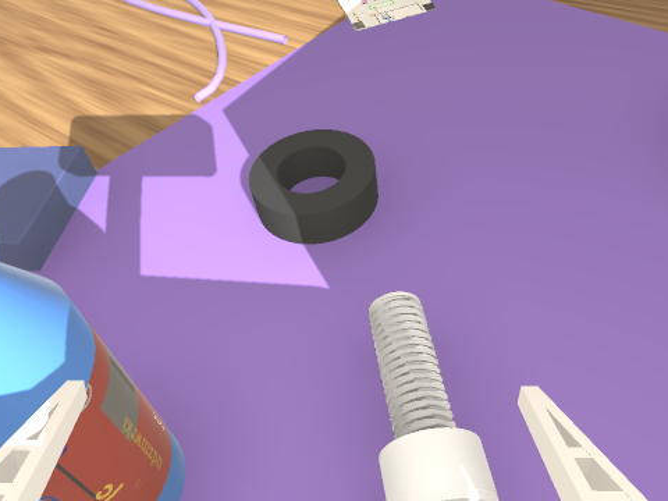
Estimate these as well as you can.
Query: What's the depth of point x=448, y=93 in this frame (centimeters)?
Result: 32.7
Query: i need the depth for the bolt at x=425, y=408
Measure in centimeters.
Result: 18.3
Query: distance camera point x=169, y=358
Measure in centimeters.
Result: 23.6
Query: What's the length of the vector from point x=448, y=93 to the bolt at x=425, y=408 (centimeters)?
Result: 19.9
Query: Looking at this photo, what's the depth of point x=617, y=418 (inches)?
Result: 7.8
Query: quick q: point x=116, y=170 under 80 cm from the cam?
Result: Yes
